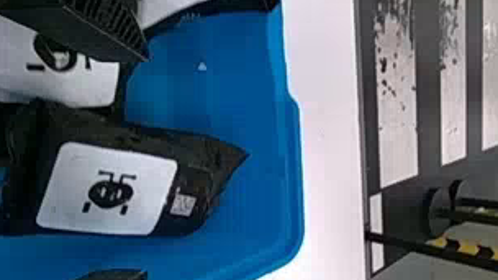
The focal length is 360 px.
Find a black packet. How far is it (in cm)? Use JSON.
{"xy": [59, 200], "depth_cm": 19.3}
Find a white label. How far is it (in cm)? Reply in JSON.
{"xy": [108, 187], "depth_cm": 20.5}
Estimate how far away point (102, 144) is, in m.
0.192
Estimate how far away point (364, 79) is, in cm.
169.9
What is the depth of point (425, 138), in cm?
215.3
